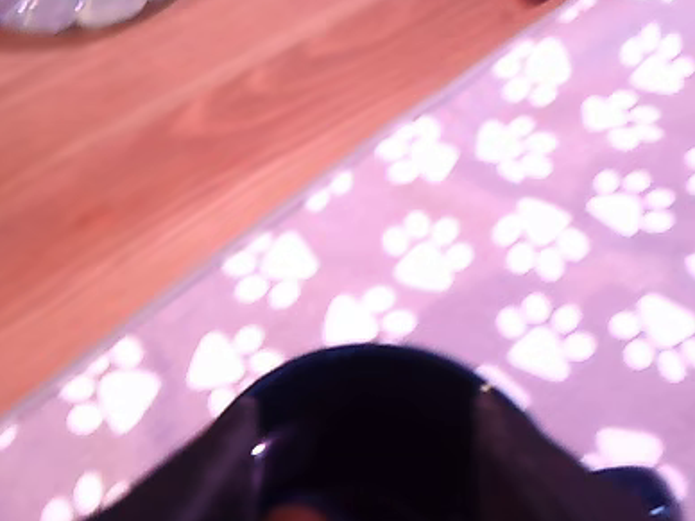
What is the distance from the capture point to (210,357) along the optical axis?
0.907 ft

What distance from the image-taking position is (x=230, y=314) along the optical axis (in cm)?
28.5

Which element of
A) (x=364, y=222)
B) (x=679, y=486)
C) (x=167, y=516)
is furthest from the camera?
(x=364, y=222)

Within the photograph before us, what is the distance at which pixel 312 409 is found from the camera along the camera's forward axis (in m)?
0.191

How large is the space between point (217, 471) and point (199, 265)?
19.2 centimetres

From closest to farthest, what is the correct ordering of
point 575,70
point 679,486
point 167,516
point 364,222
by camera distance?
point 167,516
point 679,486
point 364,222
point 575,70

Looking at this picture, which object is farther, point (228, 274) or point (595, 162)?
point (595, 162)

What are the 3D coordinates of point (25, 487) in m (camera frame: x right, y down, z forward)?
(-0.099, 0.070, 0.251)

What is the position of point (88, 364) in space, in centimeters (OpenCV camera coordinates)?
(-8.7, 3.5, 27.3)

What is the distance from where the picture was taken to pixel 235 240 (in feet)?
0.986

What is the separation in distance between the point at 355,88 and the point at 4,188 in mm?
146

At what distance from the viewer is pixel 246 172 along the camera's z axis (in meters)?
0.318

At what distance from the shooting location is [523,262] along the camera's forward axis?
0.304 metres

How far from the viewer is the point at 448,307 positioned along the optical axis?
0.959 feet

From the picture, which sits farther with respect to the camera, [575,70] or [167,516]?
[575,70]

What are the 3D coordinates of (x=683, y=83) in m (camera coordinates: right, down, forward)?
(0.144, -0.076, 0.354)

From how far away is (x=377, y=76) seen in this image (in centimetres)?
34.8

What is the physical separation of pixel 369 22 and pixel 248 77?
64 mm

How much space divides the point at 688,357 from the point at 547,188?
80 millimetres

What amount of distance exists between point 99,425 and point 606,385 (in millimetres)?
169

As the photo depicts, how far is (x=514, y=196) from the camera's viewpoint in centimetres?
31.8

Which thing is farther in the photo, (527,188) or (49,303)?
(527,188)

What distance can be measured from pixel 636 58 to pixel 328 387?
24.4 cm
